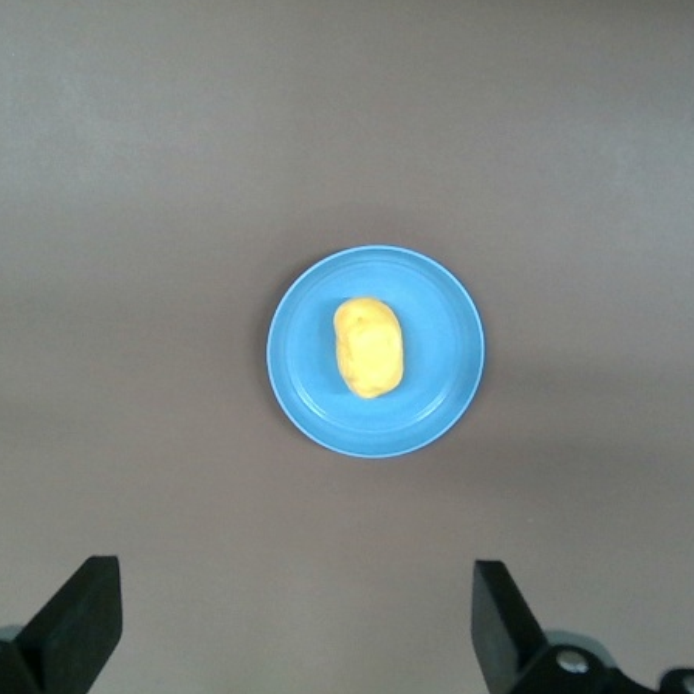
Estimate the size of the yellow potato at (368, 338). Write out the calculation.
Real span ≈ 8.9 cm
Opposite edges: (364, 297), (374, 397)
Apparent span = √((374 - 364)² + (397 - 297)²) = 100 px
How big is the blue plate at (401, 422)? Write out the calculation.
Real span ≈ 19.8 cm
Opposite edges: (299, 427), (451, 275)
Apparent span = √((451 - 299)² + (427 - 275)²) = 215 px
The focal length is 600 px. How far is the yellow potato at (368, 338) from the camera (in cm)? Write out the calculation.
Distance = focal length × real span / apparent span = 600 × 8.9 / 100 = 53.4 cm
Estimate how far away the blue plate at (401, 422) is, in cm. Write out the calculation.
Distance = focal length × real span / apparent span = 600 × 19.8 / 215 = 55.3 cm
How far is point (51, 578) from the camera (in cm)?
60.5
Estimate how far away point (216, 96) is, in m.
0.51
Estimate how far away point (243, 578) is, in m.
0.61
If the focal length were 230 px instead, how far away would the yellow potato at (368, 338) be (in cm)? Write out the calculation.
Distance = focal length × real span / apparent span = 230 × 8.9 / 100 = 20.5 cm
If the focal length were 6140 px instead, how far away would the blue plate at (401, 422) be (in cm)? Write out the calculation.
Distance = focal length × real span / apparent span = 6140 × 19.8 / 215 = 565.5 cm
